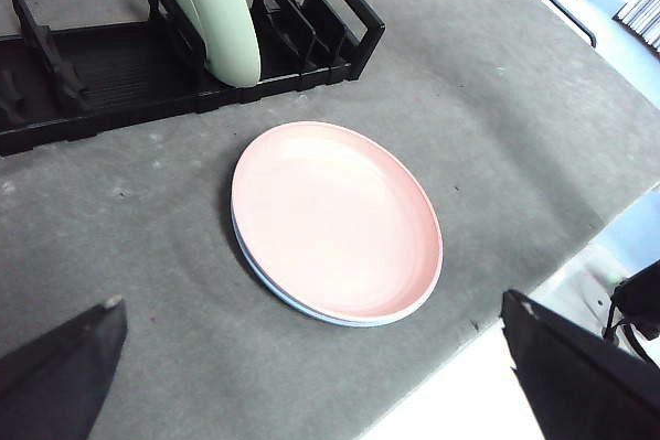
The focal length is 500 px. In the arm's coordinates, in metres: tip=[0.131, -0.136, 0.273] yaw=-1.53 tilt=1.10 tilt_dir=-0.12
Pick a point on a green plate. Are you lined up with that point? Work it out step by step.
Green plate: pixel (202, 0)
Spot straight below the gripper: below the picture
Gap right in the picture ≈ -0.057 m
Gap up in the picture ≈ 0.296 m
Picture right, in the arm's axes = (cos(yaw), sin(yaw)) = (cos(-1.53), sin(-1.53)) = (0.041, -0.999)
Picture up, in the arm's axes = (-sin(yaw), cos(yaw)) = (0.999, 0.041)
Move = gap right × picture right + gap up × picture up = -0.057 × (0.041, -0.999) + 0.296 × (0.999, 0.041) = (0.293, 0.069) m
New position = tip + move = (0.131, -0.136) + (0.293, 0.069) = (0.424, -0.067) m
Distance to move = √(0.293² + 0.069²) = 0.301 m
Lined up (within 0.02 m)? 0.301 ≥ 0.02, so no
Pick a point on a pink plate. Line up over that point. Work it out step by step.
Pink plate: pixel (334, 215)
Spot straight below the gripper: below the picture
Gap right in the picture ≈ 0.096 m
Gap up in the picture ≈ 0.228 m
Picture right, in the arm's axes = (cos(yaw), sin(yaw)) = (cos(-1.53), sin(-1.53)) = (0.041, -0.999)
Picture up, in the arm's axes = (-sin(yaw), cos(yaw)) = (0.999, 0.041)
Move = gap right × picture right + gap up × picture up = 0.096 × (0.041, -0.999) + 0.228 × (0.999, 0.041) = (0.232, -0.087) m
New position = tip + move = (0.131, -0.136) + (0.232, -0.087) = (0.363, -0.223) m
Distance to move = √(0.232² + (-0.087)²) = 0.248 m
Lined up to begin with (within 0.02 m)? 0.248 ≥ 0.02, so no
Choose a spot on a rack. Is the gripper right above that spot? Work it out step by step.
Rack: pixel (97, 77)
Spot straight below the gripper: below the picture
Gap right in the picture ≈ -0.140 m
Gap up in the picture ≈ 0.324 m
Picture right, in the arm's axes = (cos(yaw), sin(yaw)) = (cos(-1.53), sin(-1.53)) = (0.041, -0.999)
Picture up, in the arm's axes = (-sin(yaw), cos(yaw)) = (0.999, 0.041)
Move = gap right × picture right + gap up × picture up = -0.140 × (0.041, -0.999) + 0.324 × (0.999, 0.041) = (0.318, 0.153) m
New position = tip + move = (0.131, -0.136) + (0.318, 0.153) = (0.449, 0.017) m
Distance to move = √(0.318² + 0.153²) = 0.353 m
Lined up (within 0.02 m)? 0.353 ≥ 0.02, so no
